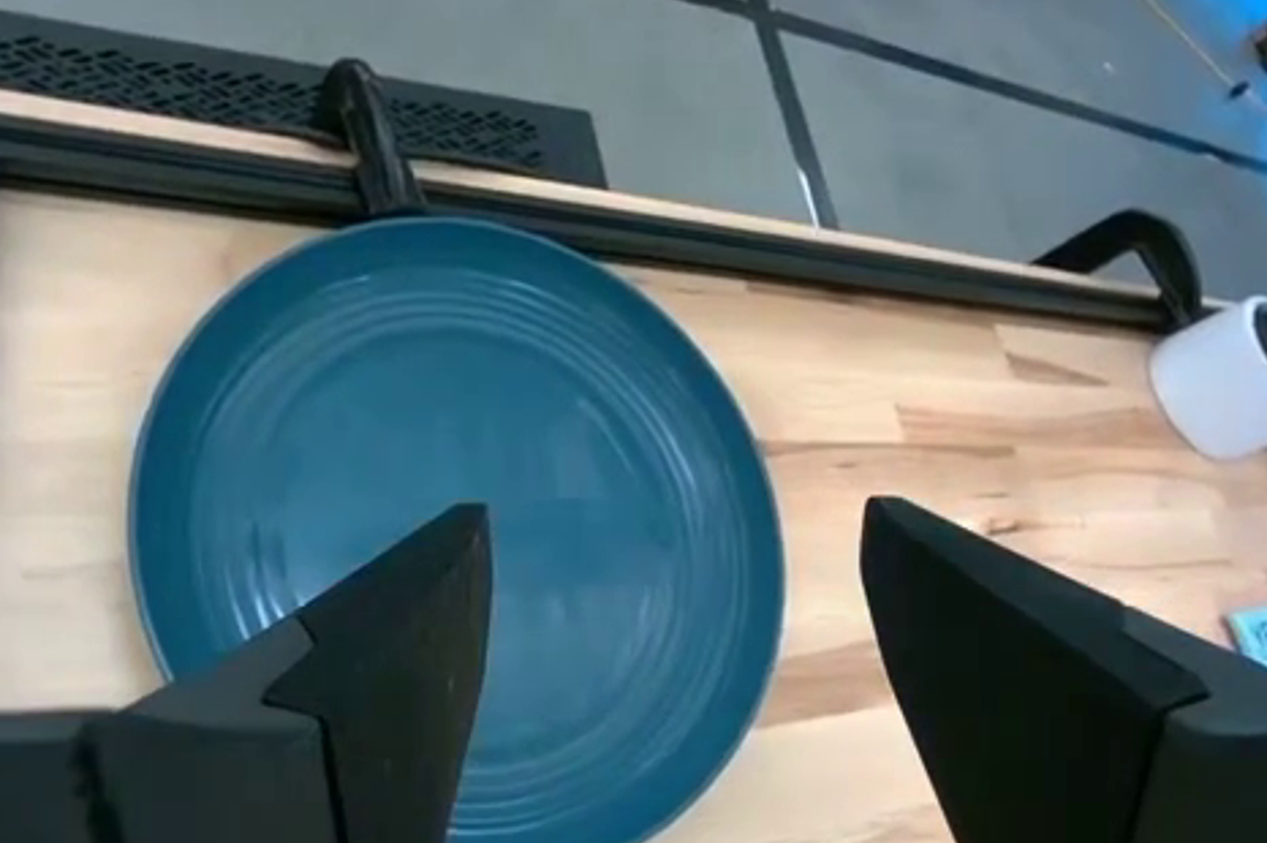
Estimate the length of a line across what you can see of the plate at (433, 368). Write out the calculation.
True span ≈ 25.1 cm
Opposite edges: (187, 337), (751, 717)
Span in pixels = √((751 - 187)² + (717 - 337)²) = 680 px
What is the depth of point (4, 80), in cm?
64.1
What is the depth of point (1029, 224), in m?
2.383
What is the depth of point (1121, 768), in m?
0.062
